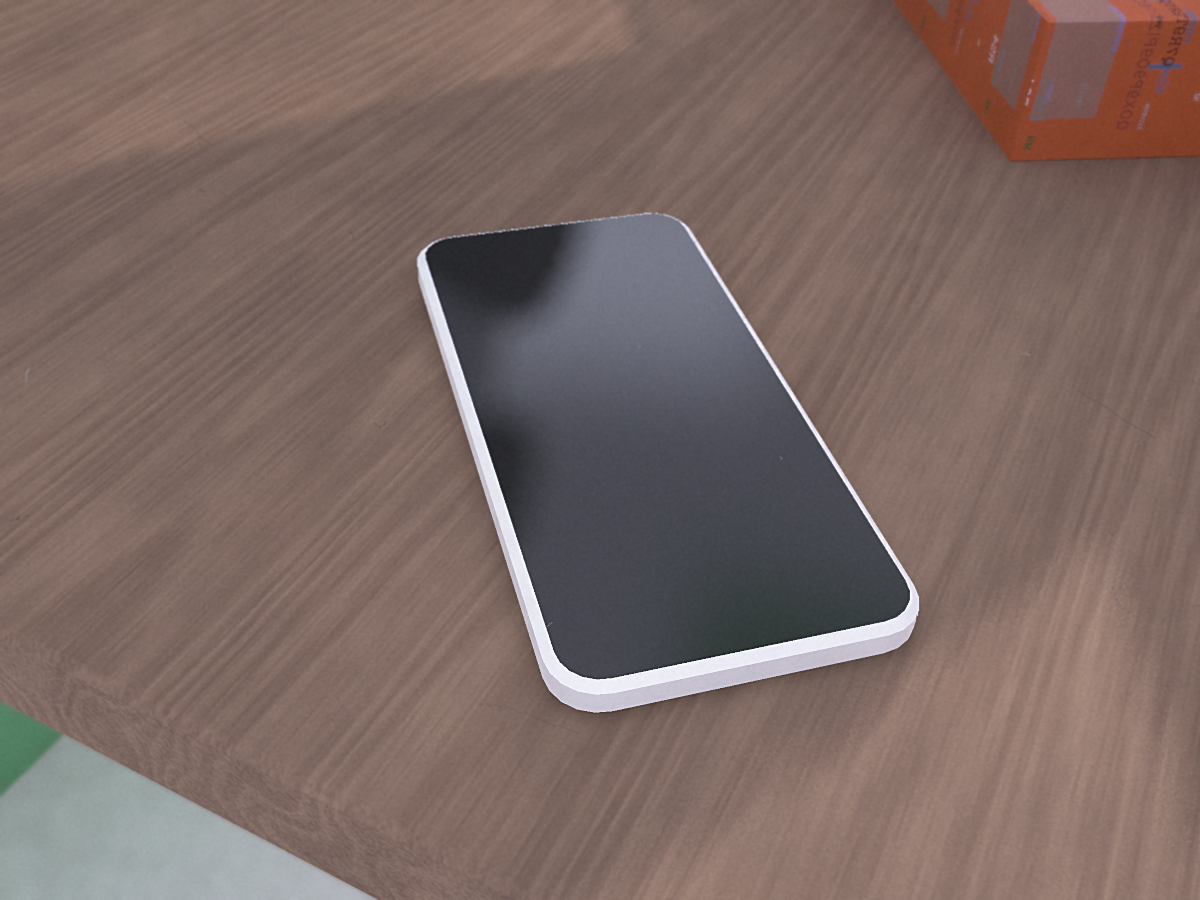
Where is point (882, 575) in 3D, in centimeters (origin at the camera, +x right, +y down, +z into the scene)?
(5.2, 2.3, 23.3)

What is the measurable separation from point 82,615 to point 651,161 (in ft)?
0.684

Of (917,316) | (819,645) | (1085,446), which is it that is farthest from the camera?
(917,316)

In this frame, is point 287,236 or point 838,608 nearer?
point 838,608

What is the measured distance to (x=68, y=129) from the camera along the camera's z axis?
36.8 cm

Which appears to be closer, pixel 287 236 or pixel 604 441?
pixel 604 441

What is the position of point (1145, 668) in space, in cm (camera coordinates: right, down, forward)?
(10.0, 4.0, 22.9)

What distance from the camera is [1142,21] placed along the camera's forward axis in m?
0.346

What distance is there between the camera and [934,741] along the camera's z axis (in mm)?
215

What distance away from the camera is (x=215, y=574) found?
0.782ft

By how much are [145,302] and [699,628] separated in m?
0.167

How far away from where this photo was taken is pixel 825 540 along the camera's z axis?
0.784ft

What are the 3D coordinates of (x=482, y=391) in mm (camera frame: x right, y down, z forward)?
(-25, -13, 270)

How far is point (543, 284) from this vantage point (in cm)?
30.1

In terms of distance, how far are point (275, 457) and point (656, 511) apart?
3.25 inches

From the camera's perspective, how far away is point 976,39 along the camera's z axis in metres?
0.390

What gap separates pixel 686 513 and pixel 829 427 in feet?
0.167

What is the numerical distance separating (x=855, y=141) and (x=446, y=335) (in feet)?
0.527

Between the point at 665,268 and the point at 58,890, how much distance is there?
1.072 m

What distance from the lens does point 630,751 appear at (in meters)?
0.212

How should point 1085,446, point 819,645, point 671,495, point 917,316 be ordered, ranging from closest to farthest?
point 819,645, point 671,495, point 1085,446, point 917,316

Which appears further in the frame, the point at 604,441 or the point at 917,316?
the point at 917,316

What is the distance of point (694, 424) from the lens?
26.4cm
